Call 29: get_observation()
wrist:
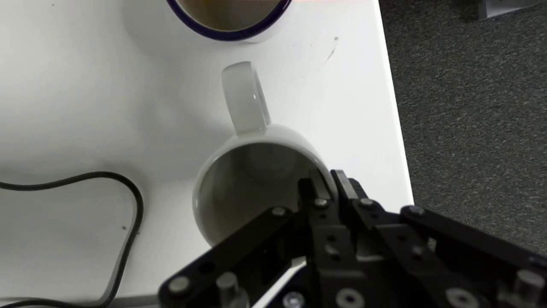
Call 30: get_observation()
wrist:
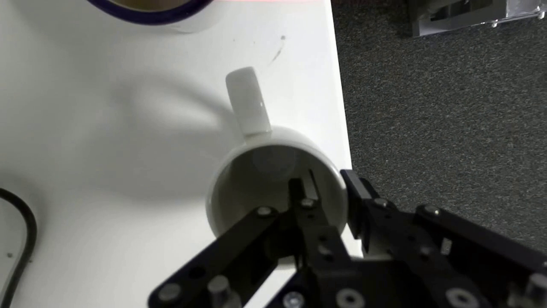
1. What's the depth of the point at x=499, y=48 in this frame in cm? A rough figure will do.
Its depth is about 110 cm.
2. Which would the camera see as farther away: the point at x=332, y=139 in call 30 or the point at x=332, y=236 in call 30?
The point at x=332, y=139 in call 30, by depth.
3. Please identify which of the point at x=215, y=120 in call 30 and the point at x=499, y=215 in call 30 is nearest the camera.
The point at x=215, y=120 in call 30.
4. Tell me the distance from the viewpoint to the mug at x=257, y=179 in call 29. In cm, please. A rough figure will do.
Looks like 22 cm.
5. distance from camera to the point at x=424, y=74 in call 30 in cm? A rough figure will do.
Somewhere near 112 cm.
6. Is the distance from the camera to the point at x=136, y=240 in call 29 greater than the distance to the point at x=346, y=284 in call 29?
Yes.
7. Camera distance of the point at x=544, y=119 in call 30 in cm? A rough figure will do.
Somewhere near 118 cm.
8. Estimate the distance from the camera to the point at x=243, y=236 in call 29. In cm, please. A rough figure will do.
It's 11 cm away.
